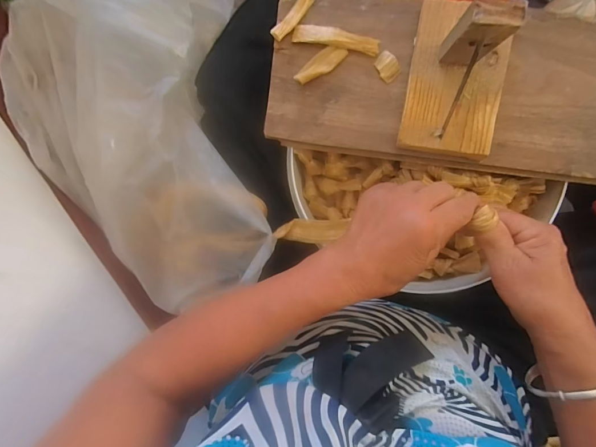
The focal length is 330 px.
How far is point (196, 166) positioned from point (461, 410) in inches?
13.27

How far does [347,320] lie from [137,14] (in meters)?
0.391

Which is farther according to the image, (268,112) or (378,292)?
(268,112)

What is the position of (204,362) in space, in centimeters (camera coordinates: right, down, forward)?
(-7.1, 10.7, 26.6)

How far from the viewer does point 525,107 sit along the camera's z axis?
1.042ft

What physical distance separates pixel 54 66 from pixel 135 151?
248 mm

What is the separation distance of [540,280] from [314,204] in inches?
9.84

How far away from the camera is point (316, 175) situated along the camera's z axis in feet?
1.321

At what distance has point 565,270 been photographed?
9.41 inches

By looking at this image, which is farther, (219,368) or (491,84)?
(491,84)

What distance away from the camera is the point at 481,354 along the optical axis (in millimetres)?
303

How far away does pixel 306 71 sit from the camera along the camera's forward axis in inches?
13.59

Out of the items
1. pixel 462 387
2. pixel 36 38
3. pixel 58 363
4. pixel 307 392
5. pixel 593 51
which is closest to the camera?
pixel 307 392

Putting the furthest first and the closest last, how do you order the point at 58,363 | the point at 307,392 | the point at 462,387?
the point at 58,363 > the point at 462,387 > the point at 307,392

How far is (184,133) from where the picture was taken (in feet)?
1.280

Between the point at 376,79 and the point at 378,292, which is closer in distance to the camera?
the point at 378,292

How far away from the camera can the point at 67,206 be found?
547 millimetres

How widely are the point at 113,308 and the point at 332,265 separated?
14.00 inches

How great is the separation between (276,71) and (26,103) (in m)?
0.405

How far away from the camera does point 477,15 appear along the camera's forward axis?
0.213 m

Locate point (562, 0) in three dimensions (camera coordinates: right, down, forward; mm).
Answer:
(447, -376, 527)

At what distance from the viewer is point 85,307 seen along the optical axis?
450mm

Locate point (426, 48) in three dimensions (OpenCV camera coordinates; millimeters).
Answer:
(125, -169, 313)
